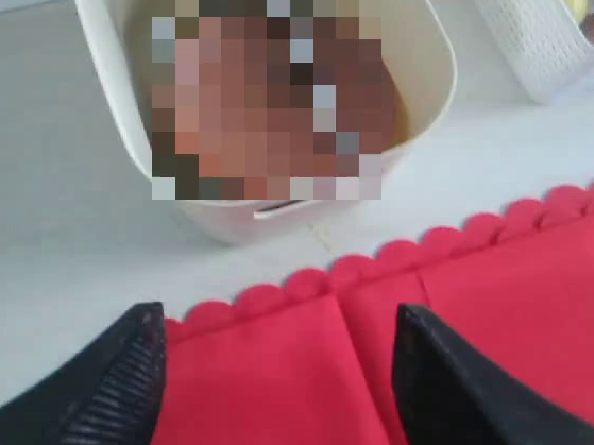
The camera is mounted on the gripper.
The camera depth at the bin located at (227, 218) is 27.1 cm.
In the comparison between the surface at (11, 174) and the surface at (447, 348), the closer to the camera is the surface at (447, 348).
The surface at (238, 320) has a depth from the camera of 37.1 cm.
The surface at (550, 273) lies at roughly 38.9 cm from the camera.
The distance between the lens and the surface at (94, 186) is 39.4 cm.
In camera coordinates, the surface at (467, 321) has a depth of 37.4 cm.
